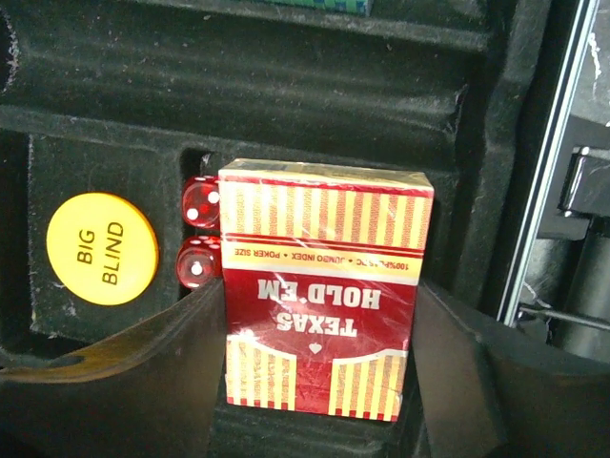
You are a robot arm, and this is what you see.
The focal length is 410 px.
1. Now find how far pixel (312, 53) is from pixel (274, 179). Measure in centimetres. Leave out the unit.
6.0
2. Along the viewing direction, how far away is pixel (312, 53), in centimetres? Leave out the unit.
15.0
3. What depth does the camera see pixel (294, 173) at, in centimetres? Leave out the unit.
11.8
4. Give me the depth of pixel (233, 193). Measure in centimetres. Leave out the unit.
12.0
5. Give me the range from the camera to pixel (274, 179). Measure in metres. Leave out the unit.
0.117
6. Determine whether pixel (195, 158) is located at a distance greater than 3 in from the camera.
Yes.
